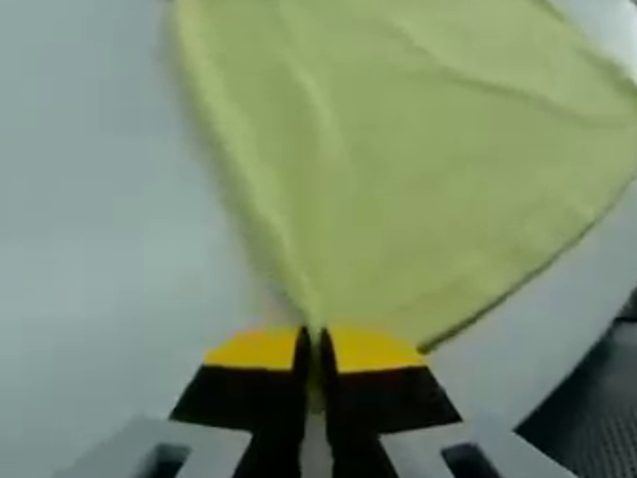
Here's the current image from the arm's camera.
Give the depth of pixel (384, 82) relative to the camera. Report lengths in mm.

Depth: 194mm.

Find the real distance, not the image one, between pixel (86, 10) and pixel (592, 350). Report lengths in mm.

About 335mm apart.

Compared with pixel (505, 342), is pixel (86, 10) farther from the camera? Yes or no?

yes

Compare pixel (172, 422) with pixel (537, 199): which one is closer to the camera?

That would be pixel (172, 422).

Which lies at a shorter distance from the camera: pixel (195, 19) or pixel (592, 350)?

Pixel (592, 350), by the look of it.

